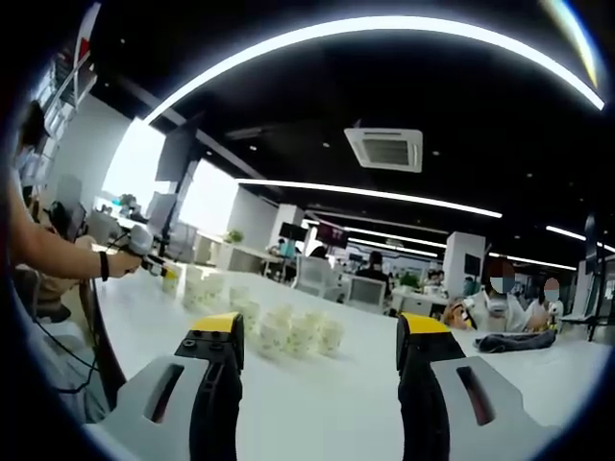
<question>Depth order question: does pixel column 281, row 257 come after the vent @ column 384, row 148 going away from the camera?</question>
<answer>yes</answer>
<question>Depth order question: does pixel column 287, row 84 come after pixel column 219, row 258 going away from the camera?</question>
<answer>no</answer>
<question>Depth order question: does pixel column 209, row 248 come after pixel column 236, row 110 going away from the camera?</question>
<answer>yes</answer>
<question>Depth order question: does pixel column 203, row 146 come after pixel column 428, row 245 going away from the camera?</question>
<answer>no</answer>
<question>The vent @ column 384, row 148 from pixel column 428, row 245, distance? Give it in centimeters. Roughly is fine.</question>
<answer>~445 centimetres</answer>
